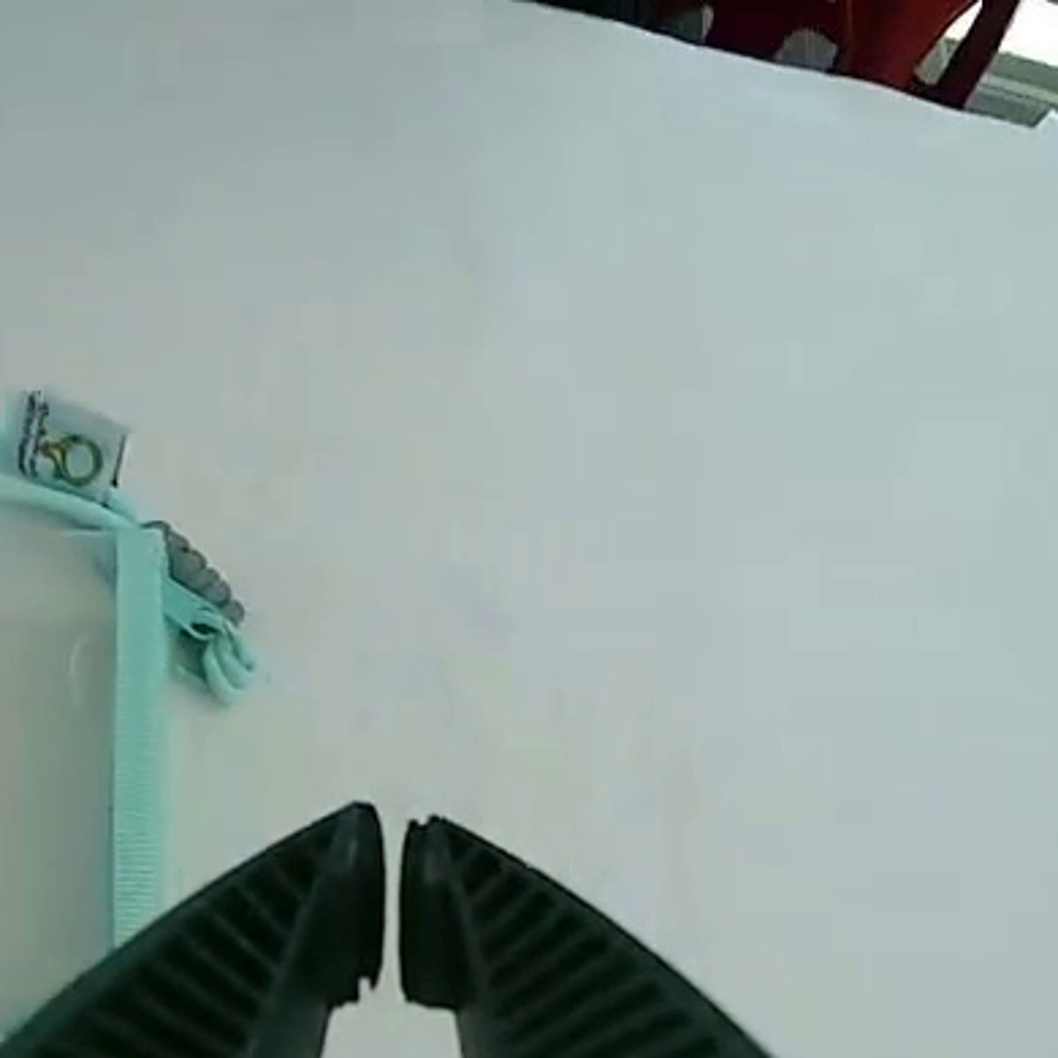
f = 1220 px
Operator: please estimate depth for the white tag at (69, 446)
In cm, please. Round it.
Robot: 34 cm
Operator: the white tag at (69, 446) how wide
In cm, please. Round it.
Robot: 3 cm
